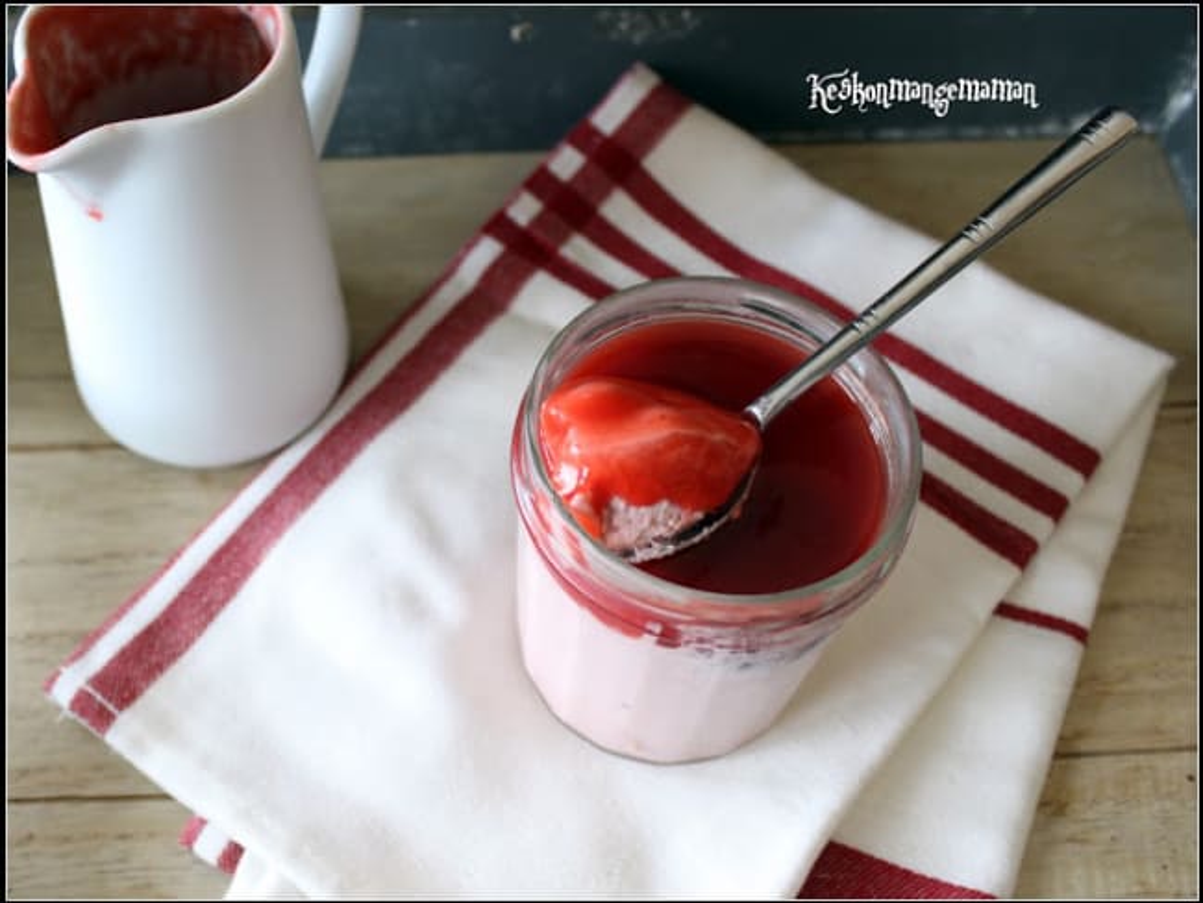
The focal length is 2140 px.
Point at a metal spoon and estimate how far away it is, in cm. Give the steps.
Pixel: (900, 304)
Edge pixels: (630, 559), (1122, 111)
Span in the image = √((1122 - 630)² + (559 - 111)²) = 665 px
True span ≈ 12.3 cm
Depth = focal length · true span / span in the image = 2140 · 12.3 / 665 = 39.6 cm
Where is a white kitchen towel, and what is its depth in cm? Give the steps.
Pixel: (419, 530)
Edge pixels: (104, 733), (1150, 409)
Span in the image = √((1150 - 104)² + (733 - 409)²) = 1095 px
True span ≈ 23.8 cm
Depth = focal length · true span / span in the image = 2140 · 23.8 / 1095 = 46.5 cm
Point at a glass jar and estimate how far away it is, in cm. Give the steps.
Pixel: (656, 622)
Edge pixels: (622, 752), (774, 289)
Span in the image = √((774 - 622)² + (752 - 289)²) = 487 px
True span ≈ 9.6 cm
Depth = focal length · true span / span in the image = 2140 · 9.6 / 487 = 42.2 cm
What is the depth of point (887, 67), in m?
0.534
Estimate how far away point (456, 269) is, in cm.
50.9
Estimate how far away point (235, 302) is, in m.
0.442
